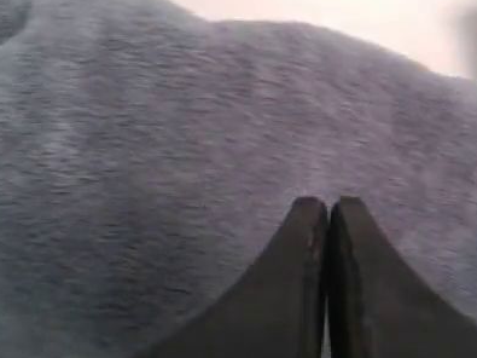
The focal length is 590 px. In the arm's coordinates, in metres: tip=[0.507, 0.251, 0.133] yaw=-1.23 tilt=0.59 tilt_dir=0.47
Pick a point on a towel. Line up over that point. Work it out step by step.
Towel: at (129, 142)
Spot straight below the gripper: (343, 256)
Gap right in the image ~ -0.063 m
Gap up in the image ~ 0.035 m
Image right, in the arm's axes = (cos(yaw), sin(yaw)) = (cos(-1.23), sin(-1.23)) = (0.334, -0.942)
Image up, in the arm's axes = (-sin(yaw), cos(yaw)) = (0.942, 0.334)
Move = gap right * image right + gap up * image up = -0.063 * (0.334, -0.942) + 0.035 * (0.942, 0.334) = (0.012, 0.071) m
Goal = tip + move = (0.507, 0.251) + (0.012, 0.071) = (0.519, 0.322) m
Distance to move = sqrt(0.012**2 + 0.071**2) = 0.072 m
Lined up already (within 0.02 m)? 0.072 >= 0.02, so no
